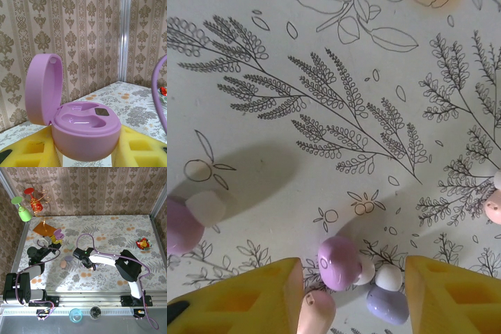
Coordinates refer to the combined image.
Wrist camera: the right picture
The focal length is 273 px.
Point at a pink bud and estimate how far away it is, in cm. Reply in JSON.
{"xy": [315, 310], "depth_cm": 10.7}
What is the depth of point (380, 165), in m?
0.115
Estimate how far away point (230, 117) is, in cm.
9.3
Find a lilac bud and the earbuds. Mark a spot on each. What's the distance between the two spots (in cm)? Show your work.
Lilac bud: at (386, 304), depth ≈ 11.9 cm
Earbuds: at (338, 262), depth ≈ 10.3 cm
Difference across the image ≈ 3.1 cm
Depth difference = 11.9 - 10.3 = 1.6 cm
Total distance = √(difference across the image² + depth difference²) = √(3.1² + 1.6²) = 3.5 cm
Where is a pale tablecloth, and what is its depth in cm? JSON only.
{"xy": [335, 77], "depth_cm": 10.1}
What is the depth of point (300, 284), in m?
0.090
